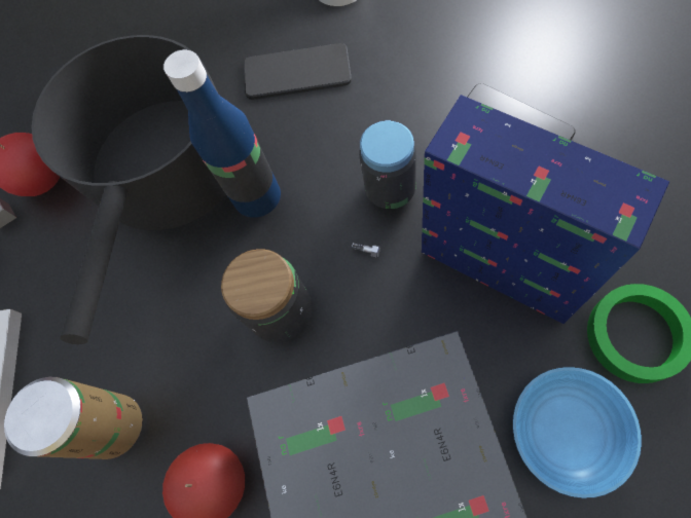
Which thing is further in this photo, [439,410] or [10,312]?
[10,312]

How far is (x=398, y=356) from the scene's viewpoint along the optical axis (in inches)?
19.07

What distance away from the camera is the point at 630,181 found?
15.32 inches

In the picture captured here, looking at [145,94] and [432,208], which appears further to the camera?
[145,94]

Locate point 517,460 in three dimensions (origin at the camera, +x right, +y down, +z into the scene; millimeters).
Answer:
(172, 201, 521)

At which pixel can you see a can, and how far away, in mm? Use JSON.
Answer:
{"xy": [71, 420], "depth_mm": 467}

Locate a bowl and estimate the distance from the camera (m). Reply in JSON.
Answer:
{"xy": [577, 432], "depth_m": 0.519}

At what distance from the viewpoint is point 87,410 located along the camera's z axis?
48.5 cm

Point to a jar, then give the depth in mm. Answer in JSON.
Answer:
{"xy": [388, 163], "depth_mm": 550}

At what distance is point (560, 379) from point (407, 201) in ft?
0.857

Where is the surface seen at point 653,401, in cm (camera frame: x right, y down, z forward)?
(31.4, 14.5, 52.4)

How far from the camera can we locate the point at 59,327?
0.636 m

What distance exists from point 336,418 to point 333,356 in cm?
11.8

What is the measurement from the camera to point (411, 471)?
44.7 centimetres

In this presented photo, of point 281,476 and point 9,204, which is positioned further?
point 9,204

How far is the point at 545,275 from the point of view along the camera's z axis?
48.9 cm

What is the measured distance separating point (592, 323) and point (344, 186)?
1.066ft

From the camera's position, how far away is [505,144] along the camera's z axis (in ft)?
1.357

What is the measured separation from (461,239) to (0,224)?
56.9 centimetres

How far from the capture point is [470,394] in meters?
0.464

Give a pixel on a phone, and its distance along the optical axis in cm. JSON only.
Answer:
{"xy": [296, 71], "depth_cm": 72.6}
